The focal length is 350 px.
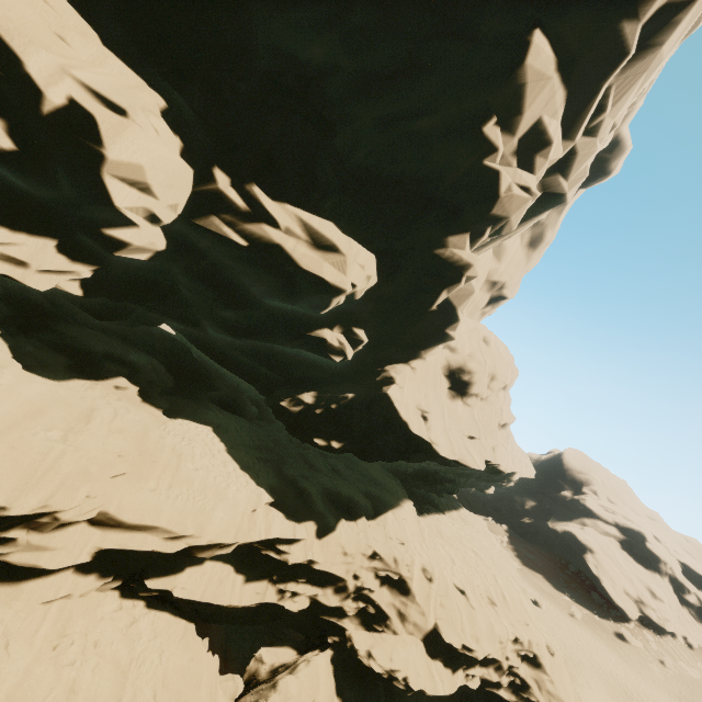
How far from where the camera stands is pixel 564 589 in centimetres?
4838

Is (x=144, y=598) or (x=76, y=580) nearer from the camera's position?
(x=76, y=580)

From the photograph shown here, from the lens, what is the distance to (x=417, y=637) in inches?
644

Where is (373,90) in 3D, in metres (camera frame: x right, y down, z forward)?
(0.85, -9.80, 13.20)

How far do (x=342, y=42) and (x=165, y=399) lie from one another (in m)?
17.0

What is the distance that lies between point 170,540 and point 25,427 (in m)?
5.29

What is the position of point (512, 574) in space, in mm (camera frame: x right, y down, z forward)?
(13785, 19019, 29906)

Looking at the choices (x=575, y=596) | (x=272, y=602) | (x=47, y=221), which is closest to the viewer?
(x=47, y=221)

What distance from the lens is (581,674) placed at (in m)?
31.6

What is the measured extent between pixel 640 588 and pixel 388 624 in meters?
53.1

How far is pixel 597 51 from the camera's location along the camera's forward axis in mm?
14180

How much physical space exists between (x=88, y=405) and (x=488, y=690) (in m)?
23.2

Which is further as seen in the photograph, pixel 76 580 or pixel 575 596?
pixel 575 596

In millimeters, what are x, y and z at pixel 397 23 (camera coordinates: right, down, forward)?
(1593, -11186, 11992)

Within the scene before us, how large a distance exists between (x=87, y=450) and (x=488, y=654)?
1981 centimetres

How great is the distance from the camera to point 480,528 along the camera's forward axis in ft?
124

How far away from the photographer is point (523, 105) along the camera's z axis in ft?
46.1

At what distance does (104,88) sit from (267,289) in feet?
24.3

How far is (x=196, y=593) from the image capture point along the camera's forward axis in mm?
12250

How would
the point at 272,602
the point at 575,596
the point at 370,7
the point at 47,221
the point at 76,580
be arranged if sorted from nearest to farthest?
the point at 47,221, the point at 76,580, the point at 370,7, the point at 272,602, the point at 575,596

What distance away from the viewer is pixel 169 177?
386 inches

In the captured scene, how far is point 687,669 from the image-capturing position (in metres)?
41.3

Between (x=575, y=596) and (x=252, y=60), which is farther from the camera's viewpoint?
(x=575, y=596)
